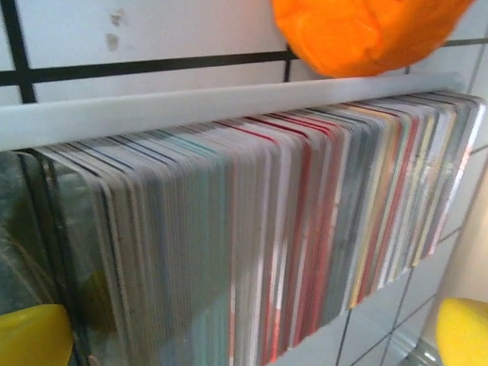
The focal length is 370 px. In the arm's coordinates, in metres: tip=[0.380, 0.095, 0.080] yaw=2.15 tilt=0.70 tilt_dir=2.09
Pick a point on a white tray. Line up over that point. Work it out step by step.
White tray: at (176, 112)
Spot straight below the gripper: (228, 300)
Error right in the image ≈ 0.000 m
Error up in the image ≈ 0.048 m
Image right, in the arm's axes = (cos(yaw), sin(yaw)) = (cos(2.15), sin(2.15)) = (-0.547, 0.837)
Image up, in the arm's axes = (-sin(yaw), cos(yaw)) = (-0.837, -0.547)
Move = error right · image right + error up · image up = 0.000 · (-0.547, 0.837) + 0.048 · (-0.837, -0.547) = (-0.040, -0.026) m
New position = tip + move = (0.380, 0.095) + (-0.040, -0.026) = (0.340, 0.069) m
Distance to move = √((-0.040)² + (-0.026)²) = 0.048 m
Lined up before moving (within 0.02 m)? 0.048 ≥ 0.02, so no
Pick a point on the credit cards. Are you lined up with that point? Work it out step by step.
Credit cards: at (252, 236)
Spot straight below the gripper: (228, 300)
Error right in the image ≈ 0.009 m
Error up in the image ≈ 0.017 m
Image right, in the arm's axes = (cos(yaw), sin(yaw)) = (cos(2.15), sin(2.15)) = (-0.547, 0.837)
Image up, in the arm's axes = (-sin(yaw), cos(yaw)) = (-0.837, -0.547)
Move = error right · image right + error up · image up = 0.009 · (-0.547, 0.837) + 0.017 · (-0.837, -0.547) = (-0.019, -0.002) m
New position = tip + move = (0.380, 0.095) + (-0.019, -0.002) = (0.361, 0.093) m
Distance to move = √((-0.019)² + (-0.002)²) = 0.019 m
Lined up (within 0.02 m)? 0.019 < 0.02, so yes
